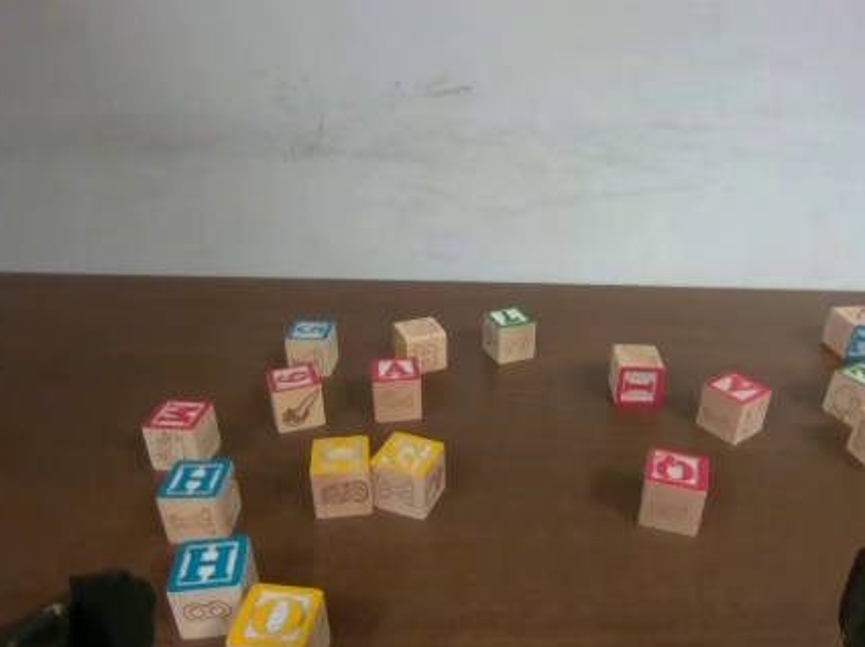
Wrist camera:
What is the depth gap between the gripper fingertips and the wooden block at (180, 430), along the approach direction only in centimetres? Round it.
24 centimetres.
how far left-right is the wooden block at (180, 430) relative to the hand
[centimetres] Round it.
Left 17 centimetres.
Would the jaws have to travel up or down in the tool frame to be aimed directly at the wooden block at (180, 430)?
Down.
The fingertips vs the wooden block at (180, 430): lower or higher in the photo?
Lower.
